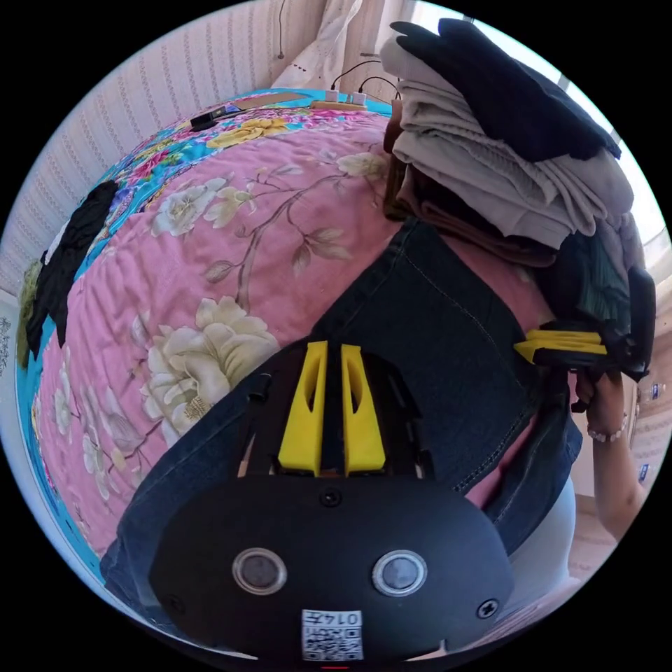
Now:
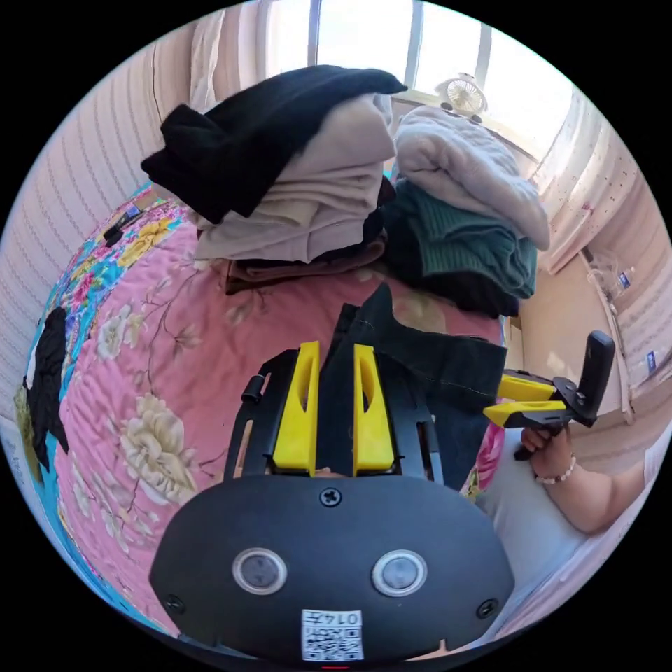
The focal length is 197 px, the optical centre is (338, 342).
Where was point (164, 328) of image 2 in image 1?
[287, 218]
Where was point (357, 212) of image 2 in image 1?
[575, 225]
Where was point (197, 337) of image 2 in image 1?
[344, 249]
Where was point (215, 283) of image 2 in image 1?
[370, 198]
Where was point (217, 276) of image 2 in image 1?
[371, 192]
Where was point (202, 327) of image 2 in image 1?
[355, 239]
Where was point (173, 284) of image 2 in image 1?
[305, 174]
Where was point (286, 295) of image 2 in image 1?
[460, 254]
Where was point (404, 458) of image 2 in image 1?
on the gripper
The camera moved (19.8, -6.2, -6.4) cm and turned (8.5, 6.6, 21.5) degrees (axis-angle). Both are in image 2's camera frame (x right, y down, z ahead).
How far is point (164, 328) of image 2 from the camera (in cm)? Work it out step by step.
In image 1: (287, 218)
Lens distortion: too large to triangulate
Estimated depth ≈ 30.0 cm
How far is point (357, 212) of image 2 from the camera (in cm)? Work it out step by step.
In image 1: (575, 225)
Lens distortion: too large to triangulate
Estimated depth ≈ 22.5 cm
